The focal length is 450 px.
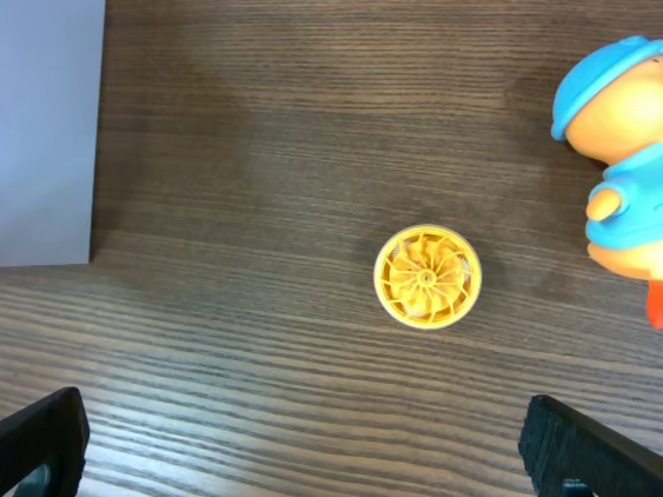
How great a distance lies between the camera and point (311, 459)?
0.256m

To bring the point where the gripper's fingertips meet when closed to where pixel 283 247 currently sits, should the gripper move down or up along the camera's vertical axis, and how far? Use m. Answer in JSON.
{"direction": "up", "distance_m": 0.035}

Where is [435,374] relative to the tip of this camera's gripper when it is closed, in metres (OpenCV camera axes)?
(0.060, 0.033, 0.149)

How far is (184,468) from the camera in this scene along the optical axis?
0.888 feet

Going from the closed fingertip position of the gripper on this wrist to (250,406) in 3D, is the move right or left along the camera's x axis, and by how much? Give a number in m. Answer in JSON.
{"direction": "left", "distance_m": 0.044}

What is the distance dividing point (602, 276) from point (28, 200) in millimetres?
301

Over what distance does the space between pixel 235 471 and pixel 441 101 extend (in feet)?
0.799

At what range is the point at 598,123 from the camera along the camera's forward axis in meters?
0.196

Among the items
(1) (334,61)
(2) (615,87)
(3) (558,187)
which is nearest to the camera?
(2) (615,87)

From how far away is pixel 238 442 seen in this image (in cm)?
26.4

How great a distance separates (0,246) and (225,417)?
0.505ft

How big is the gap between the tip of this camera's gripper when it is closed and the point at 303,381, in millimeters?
168

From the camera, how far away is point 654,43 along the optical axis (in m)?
0.188

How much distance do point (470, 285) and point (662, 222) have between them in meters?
0.079

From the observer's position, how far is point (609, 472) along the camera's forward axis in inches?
2.76

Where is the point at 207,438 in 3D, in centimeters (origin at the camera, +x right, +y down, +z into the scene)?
(-7.5, 11.5, 26.8)

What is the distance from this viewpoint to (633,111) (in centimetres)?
18.7

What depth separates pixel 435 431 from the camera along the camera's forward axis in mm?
244

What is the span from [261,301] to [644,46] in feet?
0.713

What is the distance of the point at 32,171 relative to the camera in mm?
233

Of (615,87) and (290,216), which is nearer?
(615,87)

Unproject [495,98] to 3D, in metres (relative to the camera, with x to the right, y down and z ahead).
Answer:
(0.086, -0.079, 0.239)

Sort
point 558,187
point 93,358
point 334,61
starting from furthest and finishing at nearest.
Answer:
point 93,358 → point 334,61 → point 558,187

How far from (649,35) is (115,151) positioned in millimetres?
305

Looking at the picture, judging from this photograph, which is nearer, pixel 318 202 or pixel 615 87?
pixel 615 87

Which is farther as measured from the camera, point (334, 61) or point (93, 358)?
point (93, 358)

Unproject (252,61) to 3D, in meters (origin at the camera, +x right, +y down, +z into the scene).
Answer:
(-0.048, -0.112, 0.265)
